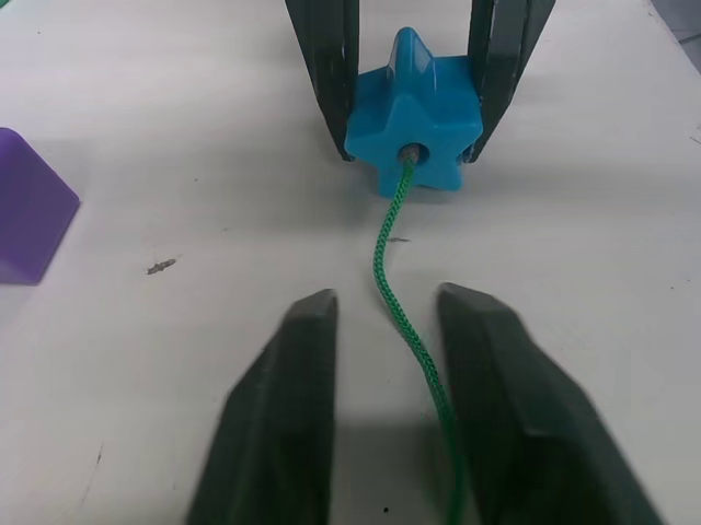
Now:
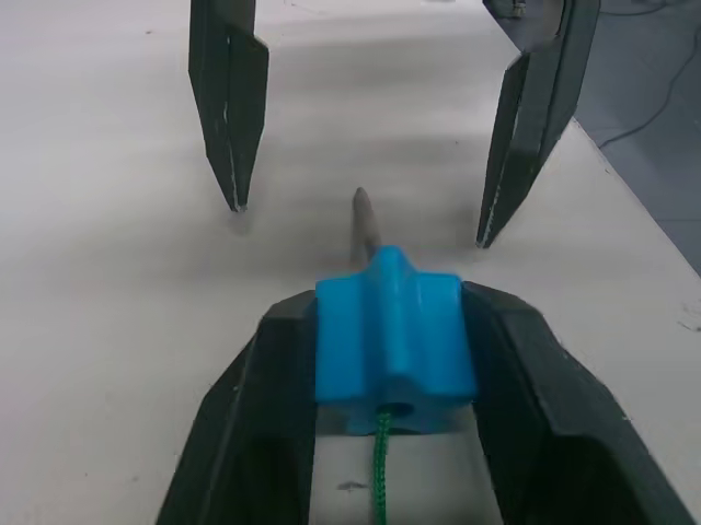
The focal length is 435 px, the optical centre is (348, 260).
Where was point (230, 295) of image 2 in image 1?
[294, 106]
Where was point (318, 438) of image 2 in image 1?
[370, 204]
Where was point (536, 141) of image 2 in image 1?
moved
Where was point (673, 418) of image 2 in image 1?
[665, 203]
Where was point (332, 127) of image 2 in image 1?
out of view
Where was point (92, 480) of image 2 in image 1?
[195, 227]
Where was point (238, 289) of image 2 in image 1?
[300, 102]
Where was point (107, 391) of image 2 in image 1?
[198, 171]
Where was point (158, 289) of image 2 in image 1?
[231, 101]
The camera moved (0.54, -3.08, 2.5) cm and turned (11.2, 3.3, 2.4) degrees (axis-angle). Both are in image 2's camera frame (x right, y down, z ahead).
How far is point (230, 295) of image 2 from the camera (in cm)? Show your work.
In image 1: (294, 106)
Lens distortion: small
Without the rotation = (294, 106) rotated by (-11.2, -3.3, -2.4) degrees = (267, 198)
Disparity in y = 198 − 295 = -97 px
Pixels from centre = 198 − 260 = -62 px
Depth = (focal length × move down − pixels from centre × move ahead) ÷ disparity = (435 × (-3.08) − (-62) × 2.5) ÷ (-97) = (-1339.8 − (-155)) ÷ (-97) = -1184.8 ÷ (-97) = 12.2 cm
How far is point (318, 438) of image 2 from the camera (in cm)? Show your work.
In image 1: (370, 204)
Lens distortion: small
Without the rotation = (370, 204) rotated by (-11.2, -3.3, -2.4) degrees = (344, 289)
Disparity in y = 289 − 438 = -149 px
Pixels from centre = 289 − 260 = 29 px
Depth = (focal length × move down − pixels from centre × move ahead) ÷ disparity = (435 × (-3.08) − 29 × 2.5) ÷ (-149) = (-1339.8 − 72.5) ÷ (-149) = -1412.3 ÷ (-149) = 9.5 cm
